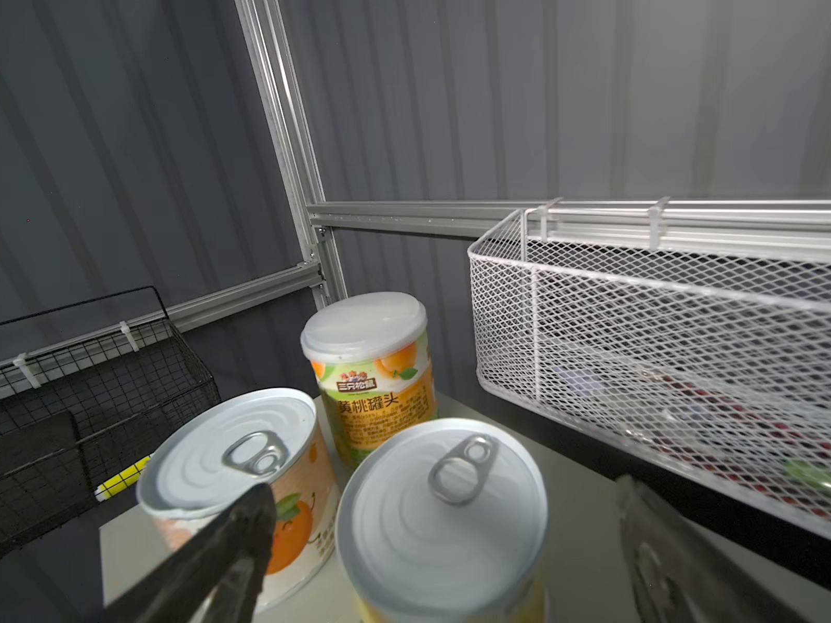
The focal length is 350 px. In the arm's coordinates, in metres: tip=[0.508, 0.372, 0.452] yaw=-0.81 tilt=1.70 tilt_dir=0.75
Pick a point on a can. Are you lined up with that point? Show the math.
Can: pixel (441, 524)
Going straight down, the gripper lands at: (454, 576)
Offset right in the image ≈ -0.004 m
Offset up in the image ≈ 0.015 m
Image right, in the arm's axes = (cos(yaw), sin(yaw)) = (cos(-0.81), sin(-0.81)) = (0.689, -0.724)
Image up, in the arm's axes = (-sin(yaw), cos(yaw)) = (0.724, 0.689)
Move = offset right × image right + offset up × image up = -0.004 × (0.689, -0.724) + 0.015 × (0.724, 0.689) = (0.008, 0.013) m
Target = tip + move = (0.508, 0.372) + (0.008, 0.013) = (0.516, 0.385) m
Length of the move = √(0.008² + 0.013²) = 0.015 m
Lined up (within 0.02 m)? 0.015 < 0.02, so yes
